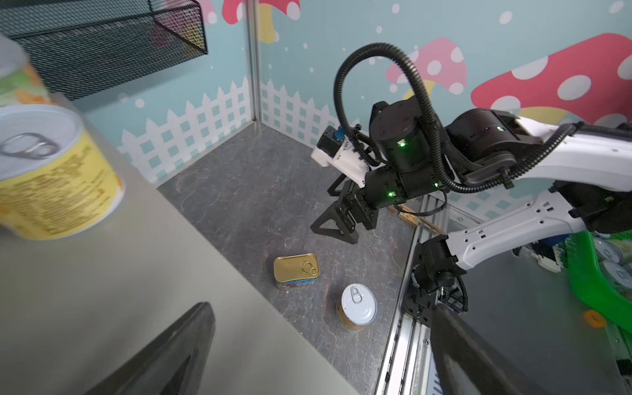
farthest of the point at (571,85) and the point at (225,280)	the point at (571,85)
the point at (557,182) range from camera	373 mm
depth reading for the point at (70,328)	138 mm
